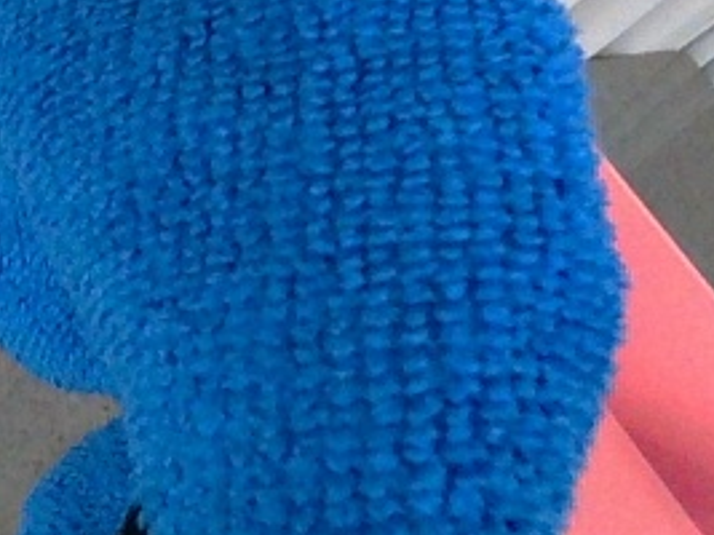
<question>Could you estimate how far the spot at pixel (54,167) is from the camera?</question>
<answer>Estimated at 80 millimeters.</answer>
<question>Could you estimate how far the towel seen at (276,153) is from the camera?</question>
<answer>Estimated at 69 millimeters.</answer>
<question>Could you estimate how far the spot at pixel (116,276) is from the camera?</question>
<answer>Estimated at 72 millimeters.</answer>
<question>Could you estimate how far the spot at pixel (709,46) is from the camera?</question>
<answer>Estimated at 1089 millimeters.</answer>
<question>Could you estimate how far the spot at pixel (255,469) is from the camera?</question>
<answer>Estimated at 64 millimeters.</answer>
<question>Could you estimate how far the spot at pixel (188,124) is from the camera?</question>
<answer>Estimated at 73 millimeters.</answer>
